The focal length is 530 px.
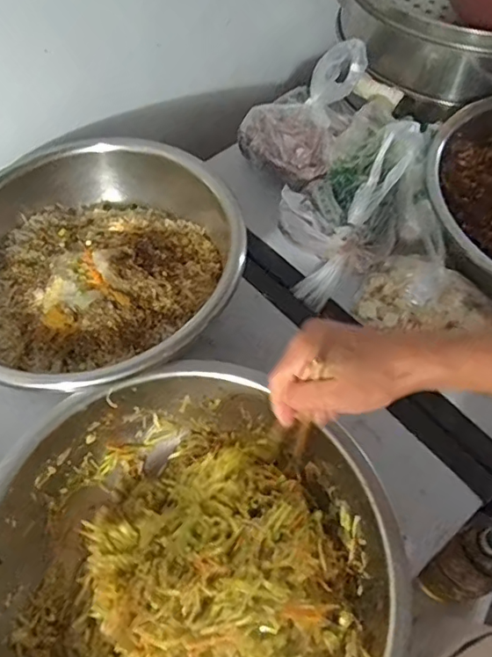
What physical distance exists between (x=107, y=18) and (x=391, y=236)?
0.947 metres

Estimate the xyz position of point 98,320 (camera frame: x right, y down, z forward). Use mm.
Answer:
(-175, -10, 622)

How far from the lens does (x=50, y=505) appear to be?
0.564 meters

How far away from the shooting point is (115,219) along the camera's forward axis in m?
0.768

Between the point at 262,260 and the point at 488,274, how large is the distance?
0.316 metres

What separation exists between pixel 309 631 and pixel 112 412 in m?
0.288

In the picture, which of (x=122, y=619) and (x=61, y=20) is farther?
(x=61, y=20)

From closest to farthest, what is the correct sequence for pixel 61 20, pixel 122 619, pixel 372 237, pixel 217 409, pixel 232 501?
1. pixel 122 619
2. pixel 232 501
3. pixel 217 409
4. pixel 372 237
5. pixel 61 20

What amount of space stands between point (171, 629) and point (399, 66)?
91.1cm

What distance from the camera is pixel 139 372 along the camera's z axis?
558mm

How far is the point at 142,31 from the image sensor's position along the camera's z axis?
49.58 inches

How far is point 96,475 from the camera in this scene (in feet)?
1.964

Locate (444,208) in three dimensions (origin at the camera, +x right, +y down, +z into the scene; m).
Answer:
(0.253, -0.155, 0.695)

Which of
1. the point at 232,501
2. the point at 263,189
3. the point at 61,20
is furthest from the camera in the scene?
the point at 61,20

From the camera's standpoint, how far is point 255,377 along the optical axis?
1.856ft

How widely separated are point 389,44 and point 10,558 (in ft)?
3.019

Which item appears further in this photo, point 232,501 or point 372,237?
point 372,237

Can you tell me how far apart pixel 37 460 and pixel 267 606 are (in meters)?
0.266

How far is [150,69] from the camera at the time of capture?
132.4 cm

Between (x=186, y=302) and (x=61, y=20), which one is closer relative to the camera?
(x=186, y=302)

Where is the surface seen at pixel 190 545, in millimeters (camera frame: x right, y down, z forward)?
(-53, 204, 501)

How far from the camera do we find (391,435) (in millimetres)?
665

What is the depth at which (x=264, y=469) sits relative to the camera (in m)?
0.573
